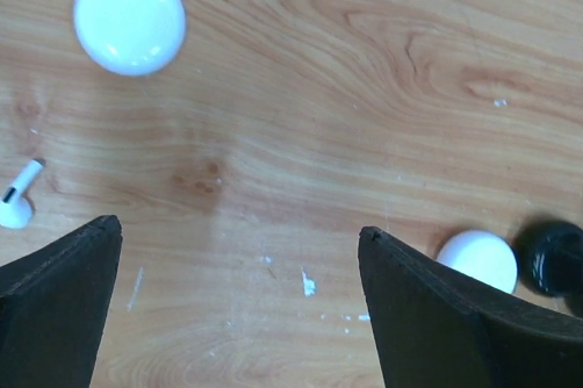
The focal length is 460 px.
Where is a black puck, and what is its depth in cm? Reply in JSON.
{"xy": [554, 249], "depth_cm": 26.6}
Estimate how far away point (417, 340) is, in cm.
9.9
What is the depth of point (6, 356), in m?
0.080
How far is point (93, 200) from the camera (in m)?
0.222
